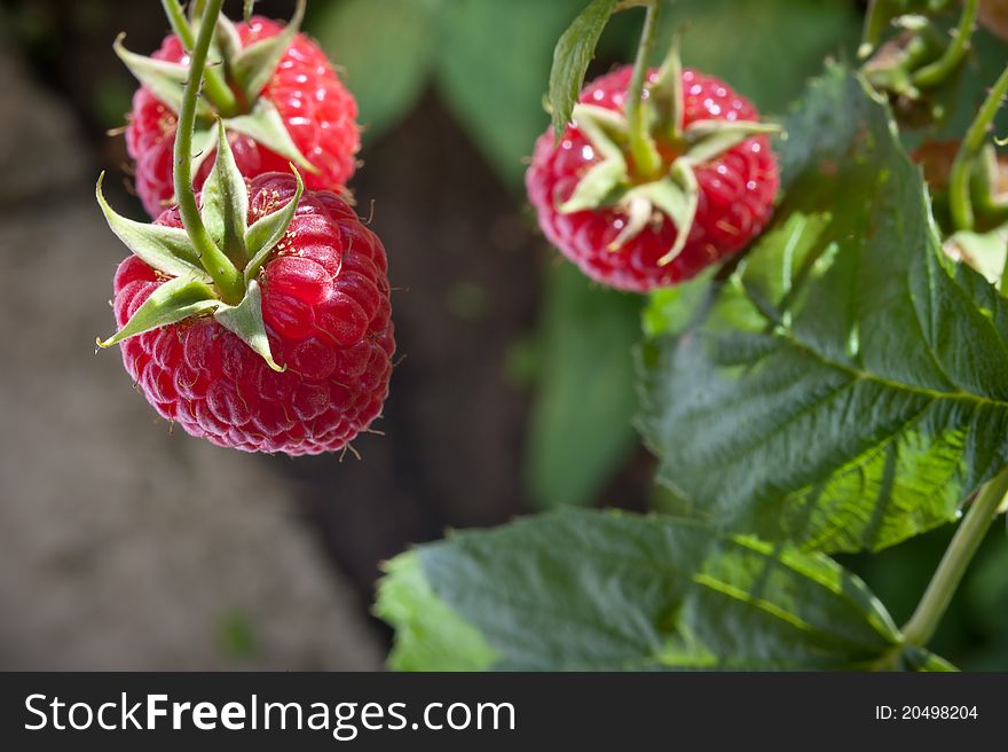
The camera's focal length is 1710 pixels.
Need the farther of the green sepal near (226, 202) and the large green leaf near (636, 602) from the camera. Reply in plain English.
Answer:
The large green leaf is the more distant one.
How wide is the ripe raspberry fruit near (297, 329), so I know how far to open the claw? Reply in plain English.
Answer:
Best guess: 0.8 inches.
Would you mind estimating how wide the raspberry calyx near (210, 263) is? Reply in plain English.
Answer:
I'd put it at 0.7 inches.
